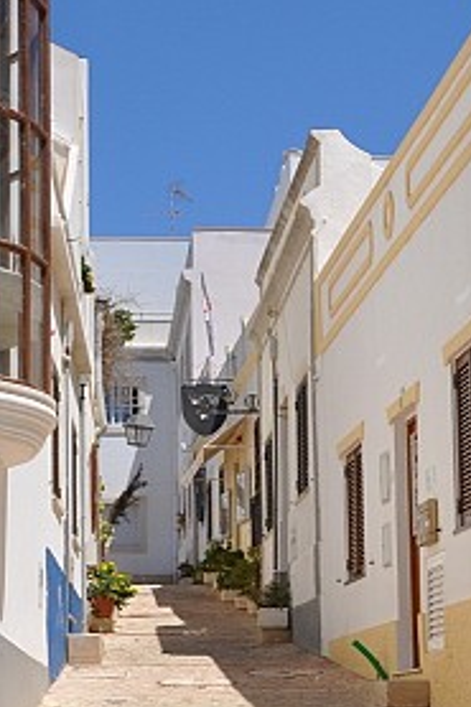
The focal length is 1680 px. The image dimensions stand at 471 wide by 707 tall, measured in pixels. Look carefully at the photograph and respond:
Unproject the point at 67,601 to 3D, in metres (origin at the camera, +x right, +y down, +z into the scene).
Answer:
(-1.81, 2.67, 17.97)

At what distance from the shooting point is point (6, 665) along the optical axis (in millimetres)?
10450

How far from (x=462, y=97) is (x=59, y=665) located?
287 inches

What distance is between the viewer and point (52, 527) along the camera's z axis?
15366 mm

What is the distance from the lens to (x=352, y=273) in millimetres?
17853

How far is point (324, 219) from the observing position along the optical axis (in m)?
20.4

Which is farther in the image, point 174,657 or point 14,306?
point 174,657

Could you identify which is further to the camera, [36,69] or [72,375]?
[72,375]

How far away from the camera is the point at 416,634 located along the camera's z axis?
49.1ft

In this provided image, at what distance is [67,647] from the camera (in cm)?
1775

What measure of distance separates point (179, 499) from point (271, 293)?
65.5 ft

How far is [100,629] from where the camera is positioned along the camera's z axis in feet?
73.1

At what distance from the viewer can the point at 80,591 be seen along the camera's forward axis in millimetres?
20490

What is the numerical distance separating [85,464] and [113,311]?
27.0 ft

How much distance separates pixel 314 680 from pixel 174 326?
26.1 m

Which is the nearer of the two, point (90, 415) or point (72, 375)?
point (72, 375)

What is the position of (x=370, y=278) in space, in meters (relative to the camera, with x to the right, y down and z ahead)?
(1.33, -0.74, 16.70)

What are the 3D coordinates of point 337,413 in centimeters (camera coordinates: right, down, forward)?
(114, 67, 1877)

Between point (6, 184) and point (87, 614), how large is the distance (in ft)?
40.7

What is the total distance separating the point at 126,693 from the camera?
592 inches

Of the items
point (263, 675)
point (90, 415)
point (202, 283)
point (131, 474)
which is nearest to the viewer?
point (263, 675)

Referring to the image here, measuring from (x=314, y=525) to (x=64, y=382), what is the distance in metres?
4.34

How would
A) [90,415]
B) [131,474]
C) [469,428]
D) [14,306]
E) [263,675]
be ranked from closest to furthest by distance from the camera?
[14,306] → [469,428] → [263,675] → [90,415] → [131,474]
